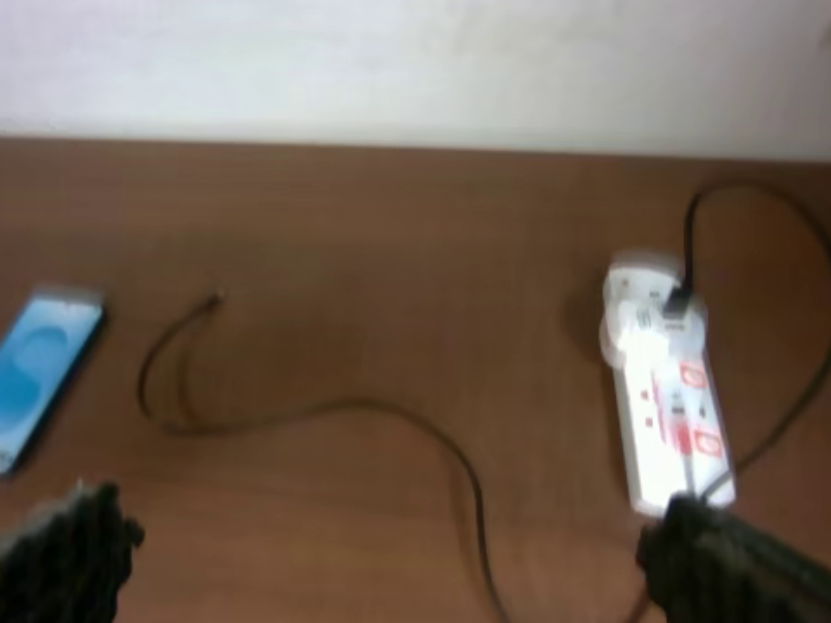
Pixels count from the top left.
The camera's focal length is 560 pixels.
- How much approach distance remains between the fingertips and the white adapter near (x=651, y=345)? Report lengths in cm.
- Something like 28.7cm.
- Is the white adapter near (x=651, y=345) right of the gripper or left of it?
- The white adapter near (x=651, y=345)? right.
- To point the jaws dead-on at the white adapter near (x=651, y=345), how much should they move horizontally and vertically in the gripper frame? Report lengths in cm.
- You'd move 18.3cm to the right and 12.0cm down.
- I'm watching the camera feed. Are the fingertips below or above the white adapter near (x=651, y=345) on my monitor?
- In the image, the fingertips are below the white adapter near (x=651, y=345).
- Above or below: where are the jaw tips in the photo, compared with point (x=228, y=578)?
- The jaw tips appear above point (x=228, y=578) in the photo.
